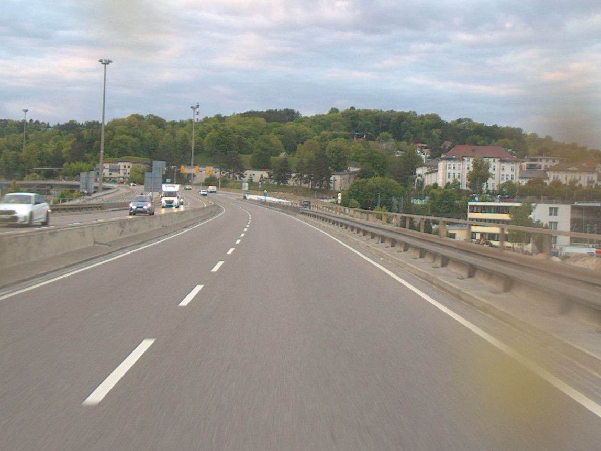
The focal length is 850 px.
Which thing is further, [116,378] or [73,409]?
[116,378]

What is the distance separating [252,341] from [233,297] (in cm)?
402

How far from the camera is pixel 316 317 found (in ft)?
36.4

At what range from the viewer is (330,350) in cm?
862

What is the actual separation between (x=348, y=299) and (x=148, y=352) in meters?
5.20

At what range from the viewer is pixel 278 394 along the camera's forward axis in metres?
6.83

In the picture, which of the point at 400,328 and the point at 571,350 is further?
the point at 400,328

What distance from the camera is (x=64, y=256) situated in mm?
20327

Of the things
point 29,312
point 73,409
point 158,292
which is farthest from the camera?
point 158,292

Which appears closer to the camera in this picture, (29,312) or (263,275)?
(29,312)

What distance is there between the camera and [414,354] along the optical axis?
846cm

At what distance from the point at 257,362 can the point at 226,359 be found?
294mm

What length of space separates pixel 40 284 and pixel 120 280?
5.00 feet

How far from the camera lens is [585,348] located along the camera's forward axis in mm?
8118

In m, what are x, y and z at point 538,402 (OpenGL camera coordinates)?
(1.82, -1.29, -6.50)

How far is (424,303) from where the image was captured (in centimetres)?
1277

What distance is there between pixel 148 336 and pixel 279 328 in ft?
5.24

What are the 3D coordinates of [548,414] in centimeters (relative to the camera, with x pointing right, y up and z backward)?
(180, -131, -616)

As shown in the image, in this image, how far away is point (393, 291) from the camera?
14.7m

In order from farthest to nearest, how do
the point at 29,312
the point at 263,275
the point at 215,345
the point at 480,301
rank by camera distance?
1. the point at 263,275
2. the point at 480,301
3. the point at 29,312
4. the point at 215,345

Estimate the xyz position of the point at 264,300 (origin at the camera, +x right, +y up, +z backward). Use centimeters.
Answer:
(-55, -109, -1284)

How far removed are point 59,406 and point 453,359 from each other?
3.83m

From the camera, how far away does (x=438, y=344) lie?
9160 mm
